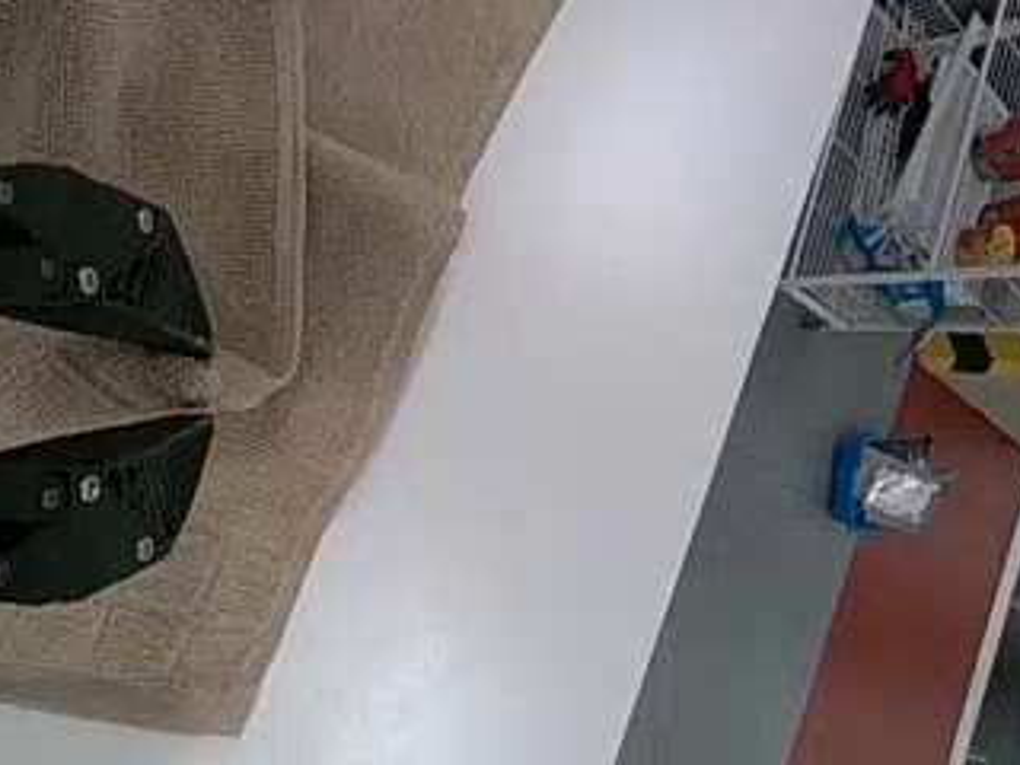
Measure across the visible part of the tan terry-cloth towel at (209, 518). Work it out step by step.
True span ≈ 21.5 cm
Opposite edges: (58, 710), (455, 207)
Apparent span = √((455 − 58)² + (710 − 207)²) = 641 px
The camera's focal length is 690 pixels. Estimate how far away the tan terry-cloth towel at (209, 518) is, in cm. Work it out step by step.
Depth = focal length × true span ÷ apparent span = 690 × 21.5 ÷ 641 = 23.1 cm
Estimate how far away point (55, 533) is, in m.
0.141
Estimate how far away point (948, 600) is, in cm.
207.7
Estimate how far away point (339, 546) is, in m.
0.271
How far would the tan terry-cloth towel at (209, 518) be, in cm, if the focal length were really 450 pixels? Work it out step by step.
Depth = focal length × true span ÷ apparent span = 450 × 21.5 ÷ 641 = 15.1 cm
